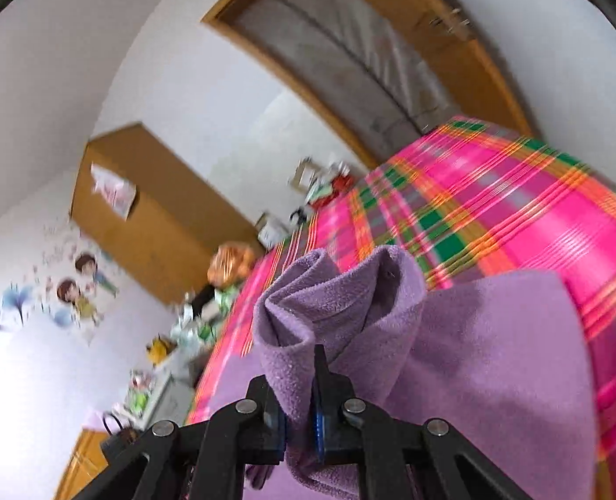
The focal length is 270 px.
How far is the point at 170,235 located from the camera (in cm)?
156.1

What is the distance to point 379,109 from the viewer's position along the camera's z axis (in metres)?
1.71

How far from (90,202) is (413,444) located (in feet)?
7.30

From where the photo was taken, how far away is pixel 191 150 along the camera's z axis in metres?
1.83

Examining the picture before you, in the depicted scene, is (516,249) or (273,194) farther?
(273,194)

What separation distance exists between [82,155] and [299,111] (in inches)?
59.61

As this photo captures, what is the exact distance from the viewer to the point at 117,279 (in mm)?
1782

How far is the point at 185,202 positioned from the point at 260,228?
0.62m

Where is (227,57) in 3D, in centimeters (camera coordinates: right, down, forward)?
(-50.8, -130.1, 140.4)

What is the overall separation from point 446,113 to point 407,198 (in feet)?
5.65

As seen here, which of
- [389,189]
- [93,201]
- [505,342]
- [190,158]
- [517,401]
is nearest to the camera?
[517,401]

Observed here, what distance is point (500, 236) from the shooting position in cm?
22.6

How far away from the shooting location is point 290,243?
0.77 metres

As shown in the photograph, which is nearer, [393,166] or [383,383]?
[383,383]

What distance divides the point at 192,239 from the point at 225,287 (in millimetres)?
424

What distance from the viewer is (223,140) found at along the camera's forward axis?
5.781 ft

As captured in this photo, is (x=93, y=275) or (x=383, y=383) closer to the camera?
(x=383, y=383)

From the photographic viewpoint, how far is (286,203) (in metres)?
1.97

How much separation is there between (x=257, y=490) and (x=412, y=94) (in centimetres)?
212.2

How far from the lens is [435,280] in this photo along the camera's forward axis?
0.853 feet

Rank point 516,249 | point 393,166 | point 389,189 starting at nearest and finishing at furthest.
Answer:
point 516,249
point 389,189
point 393,166

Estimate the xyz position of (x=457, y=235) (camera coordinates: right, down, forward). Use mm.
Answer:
(173, -21, 280)

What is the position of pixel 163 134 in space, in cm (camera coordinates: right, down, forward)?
(-110.5, -93.9, 176.5)
